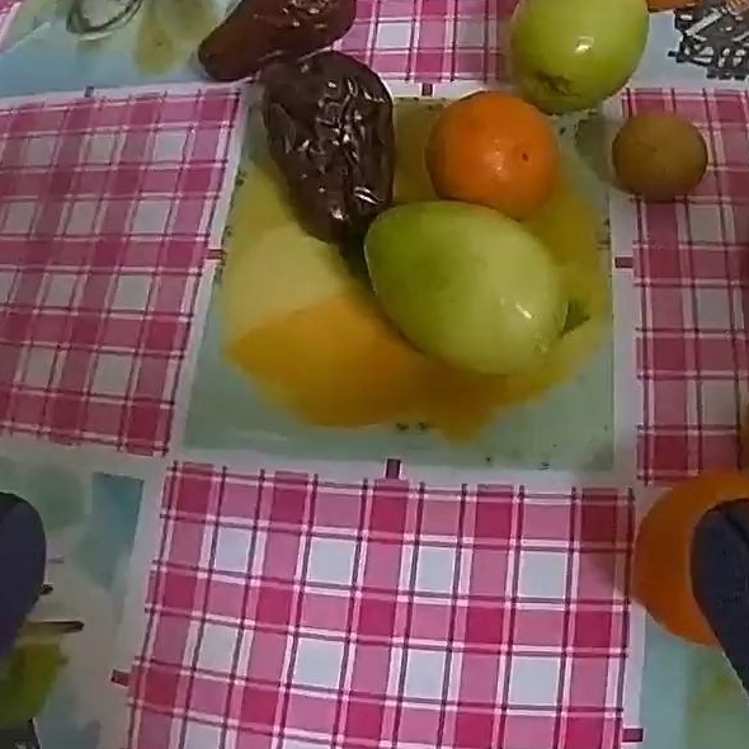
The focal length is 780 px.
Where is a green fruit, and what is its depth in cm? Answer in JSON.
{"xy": [457, 273], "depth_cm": 17.5}
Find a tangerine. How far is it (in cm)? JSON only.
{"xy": [491, 152], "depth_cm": 19.4}
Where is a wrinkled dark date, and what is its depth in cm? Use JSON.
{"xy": [301, 9], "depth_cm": 23.3}
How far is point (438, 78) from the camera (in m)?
0.242
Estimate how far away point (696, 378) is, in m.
0.187
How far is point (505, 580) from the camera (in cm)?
17.4
